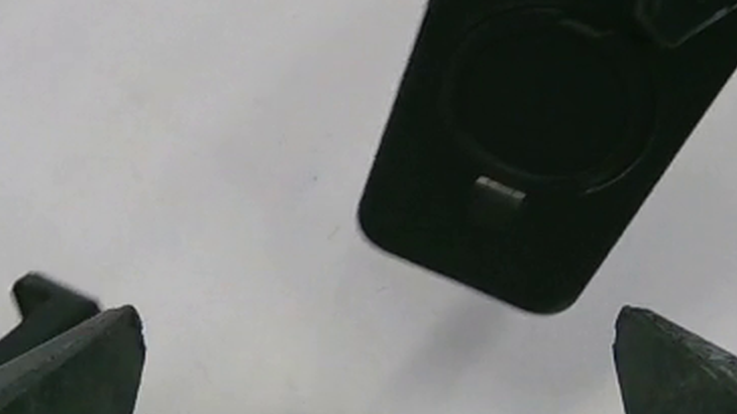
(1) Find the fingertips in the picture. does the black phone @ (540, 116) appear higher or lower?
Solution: In the picture, the black phone @ (540, 116) appears higher than the fingertips.
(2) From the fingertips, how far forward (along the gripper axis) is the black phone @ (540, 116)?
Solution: 7.5 cm forward.
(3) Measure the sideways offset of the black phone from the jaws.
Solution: Just about 4.2 cm right.
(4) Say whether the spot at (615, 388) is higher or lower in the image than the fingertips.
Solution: The spot at (615, 388) is lower in the image.
